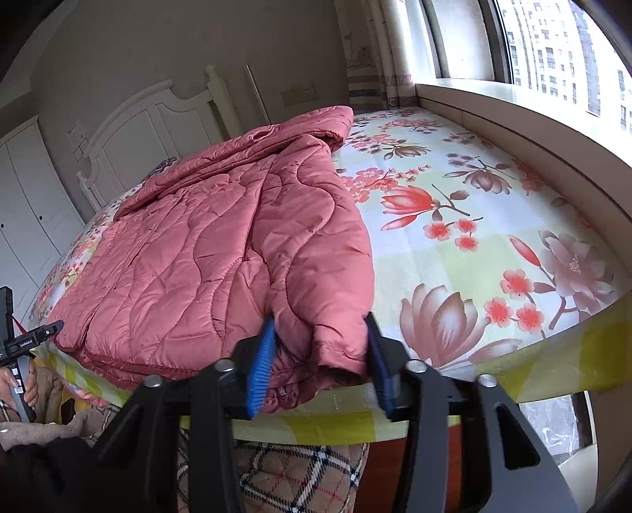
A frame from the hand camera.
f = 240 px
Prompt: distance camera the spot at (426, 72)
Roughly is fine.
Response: 0.50m

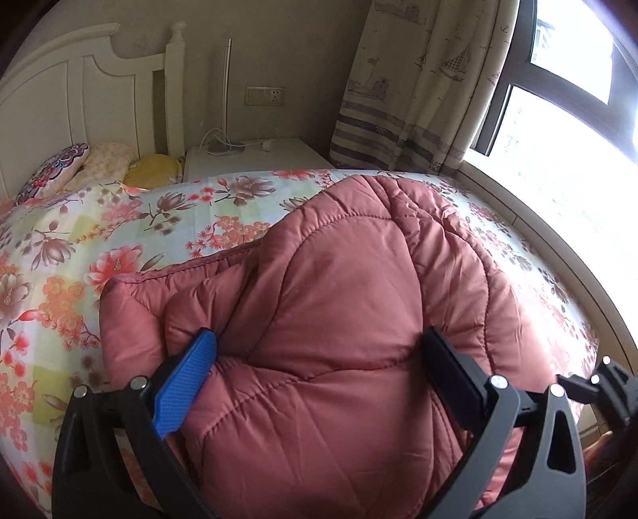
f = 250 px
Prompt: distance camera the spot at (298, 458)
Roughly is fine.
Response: 0.08m

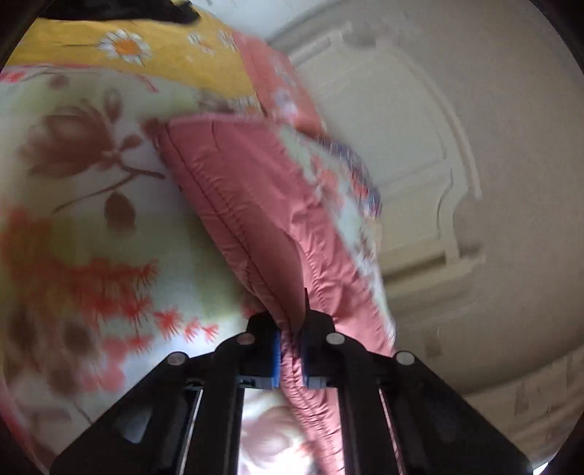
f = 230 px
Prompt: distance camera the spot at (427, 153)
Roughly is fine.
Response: 0.82m

